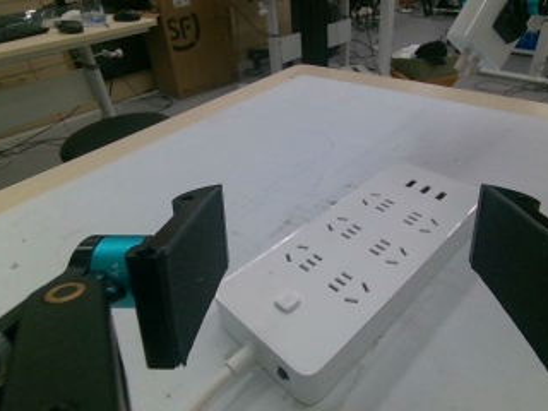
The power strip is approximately 0.089 m in width.
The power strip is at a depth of 0.242 m.
